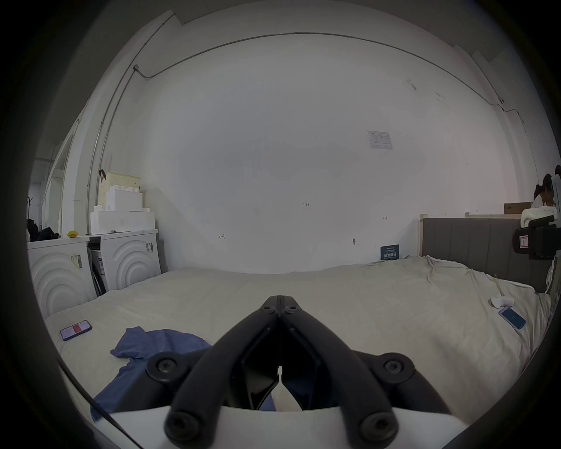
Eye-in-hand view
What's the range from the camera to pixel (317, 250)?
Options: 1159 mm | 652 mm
1159 mm

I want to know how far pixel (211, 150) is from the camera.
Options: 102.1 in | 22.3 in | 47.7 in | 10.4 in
47.7 in

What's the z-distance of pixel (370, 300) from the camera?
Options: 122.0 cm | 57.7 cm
57.7 cm

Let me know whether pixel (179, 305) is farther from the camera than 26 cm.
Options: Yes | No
Yes

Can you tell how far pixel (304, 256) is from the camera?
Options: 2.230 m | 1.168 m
1.168 m

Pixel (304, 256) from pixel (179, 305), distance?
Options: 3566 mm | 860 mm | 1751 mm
860 mm

